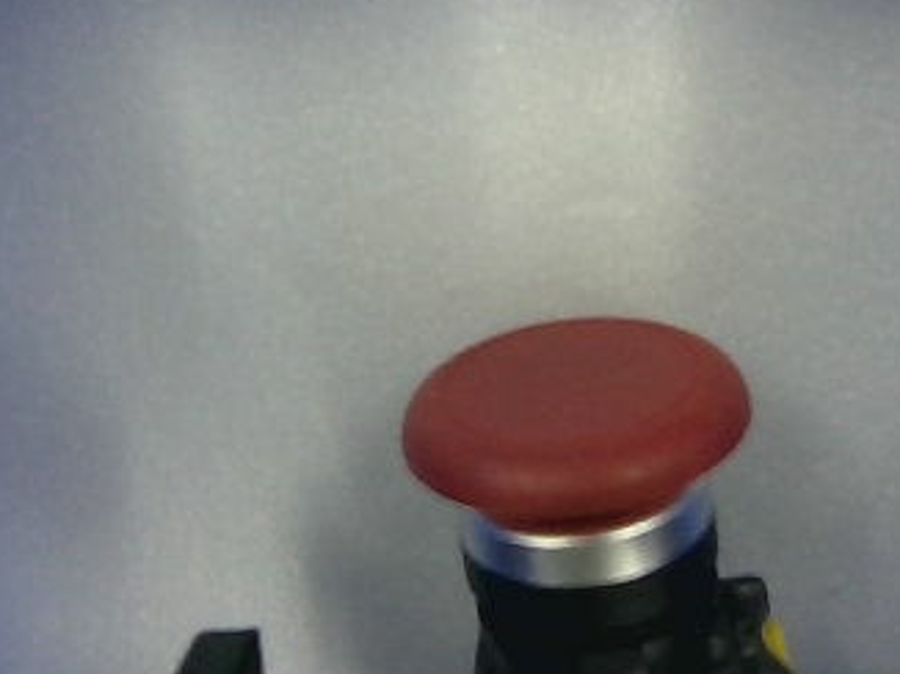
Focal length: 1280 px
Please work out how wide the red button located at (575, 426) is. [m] My estimate is 0.039 metres.
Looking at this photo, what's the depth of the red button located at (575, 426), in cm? Maybe 13.8 centimetres.
